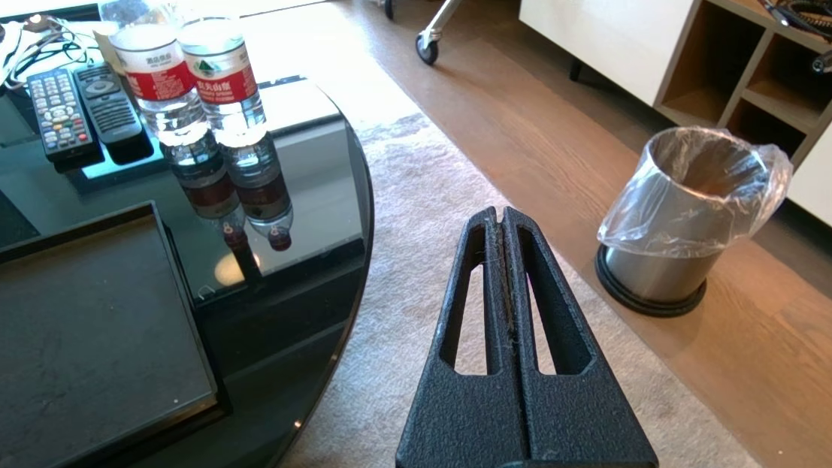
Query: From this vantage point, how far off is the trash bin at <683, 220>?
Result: about 77.9 centimeters
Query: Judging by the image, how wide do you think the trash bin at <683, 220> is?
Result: about 18.6 centimeters
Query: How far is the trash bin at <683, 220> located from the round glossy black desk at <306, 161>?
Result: about 57.8 centimeters
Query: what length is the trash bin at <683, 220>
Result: about 37.0 centimeters
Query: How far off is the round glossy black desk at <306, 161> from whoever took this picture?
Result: about 55.1 centimeters
